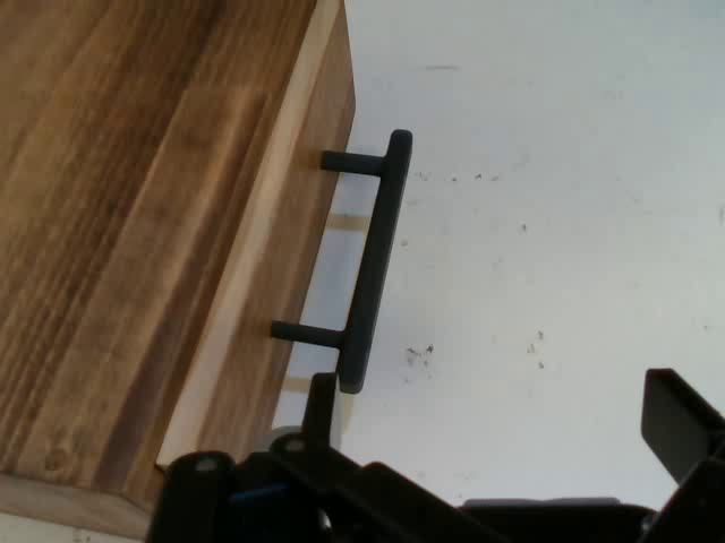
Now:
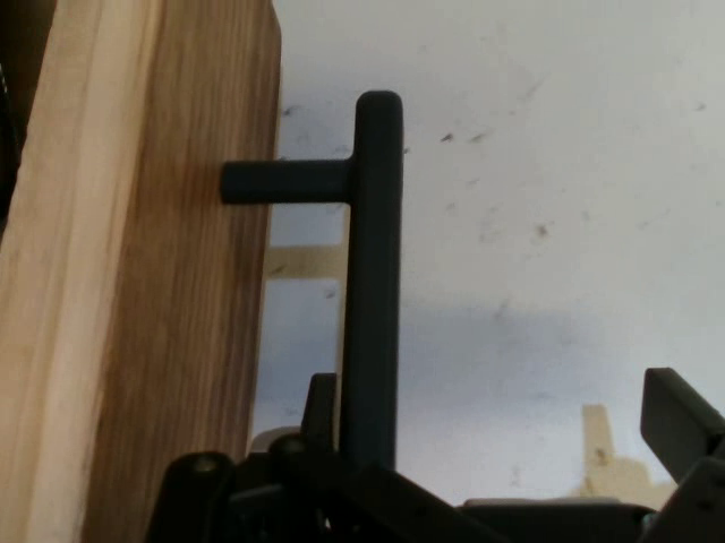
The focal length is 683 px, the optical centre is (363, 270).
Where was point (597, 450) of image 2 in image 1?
[537, 332]
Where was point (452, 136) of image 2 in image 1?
[481, 175]
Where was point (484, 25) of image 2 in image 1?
[508, 123]
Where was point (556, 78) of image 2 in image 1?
[544, 155]
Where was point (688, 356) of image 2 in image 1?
[592, 295]
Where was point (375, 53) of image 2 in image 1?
[446, 129]
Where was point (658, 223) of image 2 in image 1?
[587, 232]
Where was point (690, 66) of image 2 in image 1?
[618, 159]
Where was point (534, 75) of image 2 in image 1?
[532, 152]
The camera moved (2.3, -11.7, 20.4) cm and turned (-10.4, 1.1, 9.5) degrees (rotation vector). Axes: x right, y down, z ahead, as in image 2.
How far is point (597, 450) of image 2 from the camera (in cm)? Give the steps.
Match in image 1: (537, 332)
Lens distortion: small
Corrected for the turn = (537, 332) rotated by (10.4, -1.1, -9.5) degrees = (521, 180)
Disparity in y = 180 − 450 = -270 px
Pixels from centre = 180 − 270 = -90 px
Depth = (focal length × move down − pixels from centre × move ahead) / disparity = (683 × (-11.7) − (-90) × 20.4) / (-270) = (-7991.1 − (-1836)) / (-270) = -6155.1 / (-270) = 22.8 cm
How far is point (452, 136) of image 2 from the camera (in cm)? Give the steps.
Match in image 1: (481, 175)
Lens distortion: small
Corrected for the turn = (481, 175) rotated by (10.4, -1.1, -9.5) degrees = (444, 27)
Disparity in y = 27 − 136 = -109 px
Pixels from centre = 27 − 270 = -243 px
Depth = (focal length × move down − pixels from centre × move ahead) / disparity = (683 × (-11.7) − (-243) × 20.4) / (-109) = (-7991.1 − (-4957.2)) / (-109) = -3033.9 / (-109) = 27.8 cm
